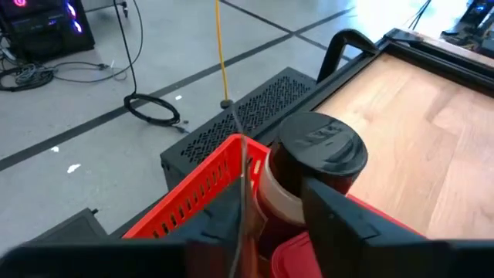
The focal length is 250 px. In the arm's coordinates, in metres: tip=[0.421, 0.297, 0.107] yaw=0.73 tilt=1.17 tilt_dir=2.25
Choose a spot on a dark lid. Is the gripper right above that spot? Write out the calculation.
Dark lid: at (320, 150)
Going straight down, the gripper lands at: (272, 185)
Error right in the image ≈ 0.019 m
Error up in the image ≈ 0.010 m
Image right, in the arm's axes = (cos(yaw), sin(yaw)) = (cos(0.73), sin(0.73)) = (0.745, 0.667)
Image up, in the arm's axes = (-sin(yaw), cos(yaw)) = (-0.667, 0.745)
Move = error right * image right + error up * image up = 0.019 * (0.745, 0.667) + 0.010 * (-0.667, 0.745) = (0.007, 0.020) m
Goal = tip + move = (0.421, 0.297) + (0.007, 0.020) = (0.428, 0.317) m
Distance to move = sqrt(0.007^2 + 0.020^2) = 0.021 m
Lined up (within 0.02 m)? 0.021 >= 0.02, so no
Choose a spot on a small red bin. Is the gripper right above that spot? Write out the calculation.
Small red bin: at (202, 191)
Going straight down, the gripper lands at: (272, 185)
Error right in the image ≈ -0.036 m
Error up in the image ≈ 0.033 m, after correcting for the viewing angle (in raw pixels, the point is below the landing spot)
Image right, in the arm's axes = (cos(yaw), sin(yaw)) = (cos(0.73), sin(0.73)) = (0.745, 0.667)
Image up, in the arm's axes = (-sin(yaw), cos(yaw)) = (-0.667, 0.745)
Move = error right * image right + error up * image up = -0.036 * (0.745, 0.667) + 0.033 * (-0.667, 0.745) = (-0.049, 0.001) m
Goal = tip + move = (0.421, 0.297) + (-0.049, 0.001) = (0.372, 0.298) m
Distance to move = sqrt((-0.049)^2 + 0.001^2) = 0.049 m
Lined up (within 0.02 m)? 0.049 >= 0.02, so no
